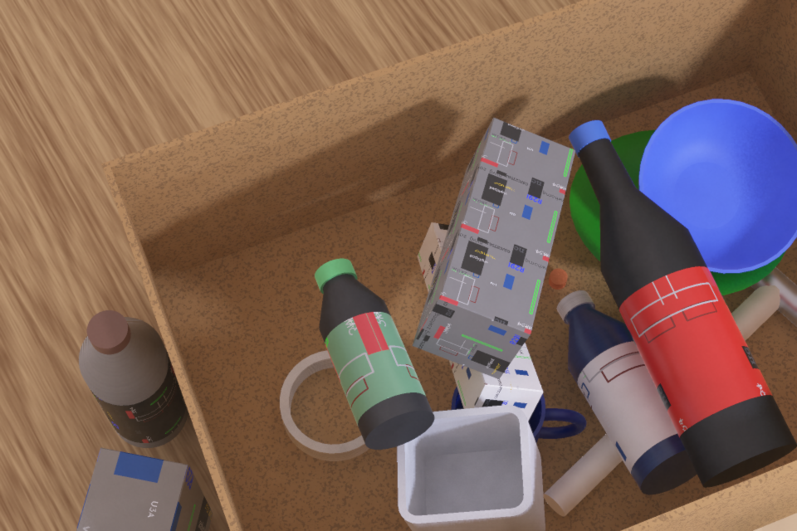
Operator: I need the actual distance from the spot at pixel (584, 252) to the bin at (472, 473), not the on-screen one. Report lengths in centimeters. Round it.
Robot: 27
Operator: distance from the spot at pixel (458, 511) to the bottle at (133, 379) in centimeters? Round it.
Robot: 27
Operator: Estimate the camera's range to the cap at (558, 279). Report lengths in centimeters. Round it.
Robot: 125
